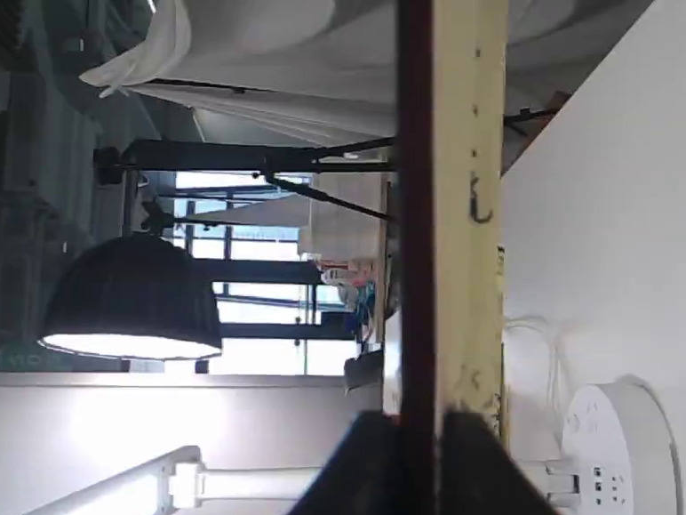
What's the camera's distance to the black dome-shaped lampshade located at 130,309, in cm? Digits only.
340
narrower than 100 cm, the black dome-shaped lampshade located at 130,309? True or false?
true
